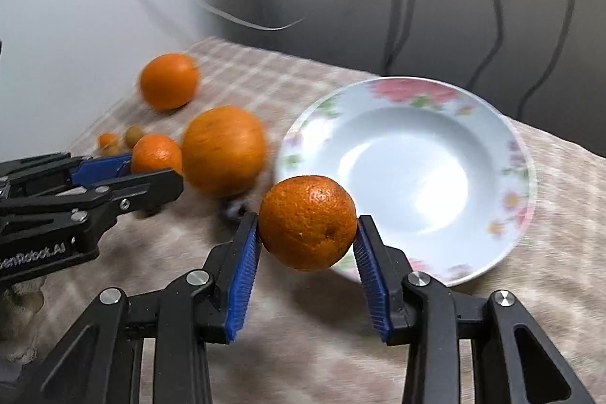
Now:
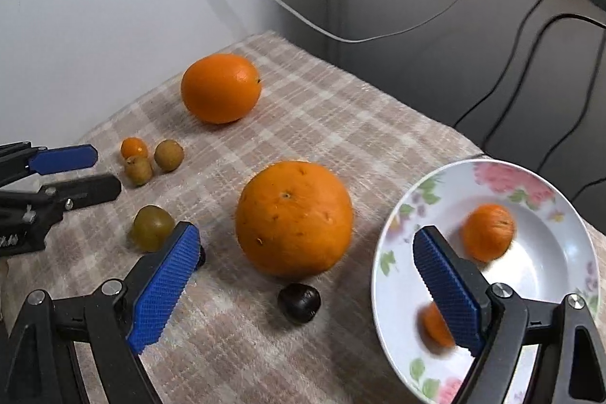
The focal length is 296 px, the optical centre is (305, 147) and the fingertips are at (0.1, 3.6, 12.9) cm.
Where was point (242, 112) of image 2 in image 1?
[188, 96]
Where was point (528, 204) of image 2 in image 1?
[432, 106]
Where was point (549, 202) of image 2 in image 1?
[454, 100]
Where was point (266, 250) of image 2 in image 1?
[197, 168]
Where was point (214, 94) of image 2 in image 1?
[163, 84]
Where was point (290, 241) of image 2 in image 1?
[212, 156]
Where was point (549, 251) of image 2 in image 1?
[465, 140]
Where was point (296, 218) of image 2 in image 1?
[215, 138]
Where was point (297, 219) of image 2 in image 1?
[216, 138]
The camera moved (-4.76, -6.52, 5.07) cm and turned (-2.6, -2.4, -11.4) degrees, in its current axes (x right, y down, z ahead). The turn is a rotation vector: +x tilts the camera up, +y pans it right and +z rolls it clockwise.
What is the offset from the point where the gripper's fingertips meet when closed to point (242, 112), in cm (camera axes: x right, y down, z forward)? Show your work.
Same point in image 1: (188, 96)
Lens distortion: too large to triangulate
Depth by eye: about 26.5 cm
Right of the camera: about -5.8 cm
Down from the camera: about -3.2 cm
Offset = (right, down, depth) - fingertips = (-5.8, -3.2, 26.5) - (0.1, 3.6, 12.9) = (-5.9, -6.8, 13.6) cm
Between the fingers? no
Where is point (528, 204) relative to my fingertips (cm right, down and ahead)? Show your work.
Same point in image 1: (432, 106)
Lens distortion: too large to triangulate
Depth by eye: about 17.5 cm
Right of the camera: about 16.9 cm
Down from the camera: about 4.3 cm
Offset = (right, down, depth) - fingertips = (16.9, 4.3, 17.5) - (0.1, 3.6, 12.9) = (16.8, 0.7, 4.6) cm
Between the fingers? no
